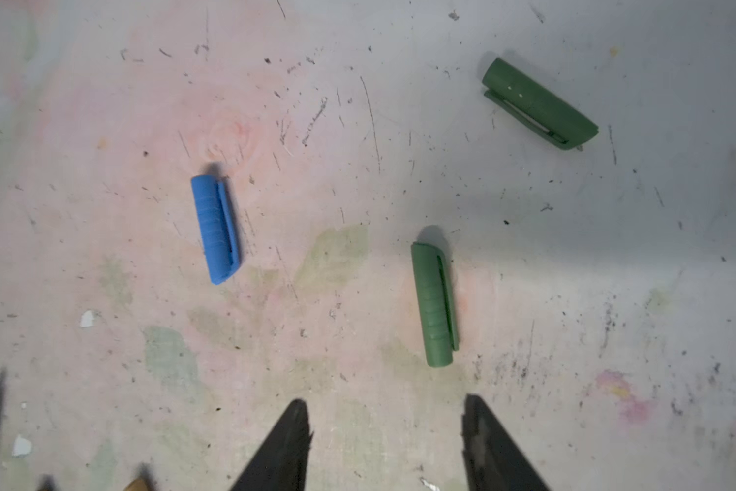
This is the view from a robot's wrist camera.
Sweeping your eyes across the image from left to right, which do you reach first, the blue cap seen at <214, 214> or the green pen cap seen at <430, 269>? the blue cap
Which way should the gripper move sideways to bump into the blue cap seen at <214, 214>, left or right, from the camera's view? left
